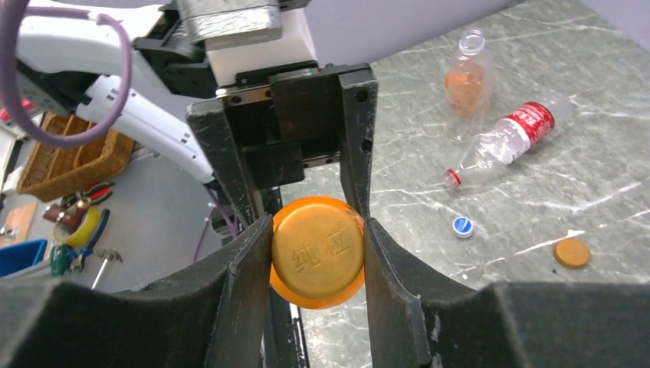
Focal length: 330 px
**Question:** To shift a zoomed-in viewing window from the bottle at (497,146) over to the cap at (316,248), would the window move right or left?
(A) right
(B) left
**Answer:** B

**Question:** If the arms must not cross, with one working from the image's left and the other from its right, which object goes to the right arm, the bottle at (497,146) or the cap at (316,248)?
(A) the cap
(B) the bottle
**Answer:** B

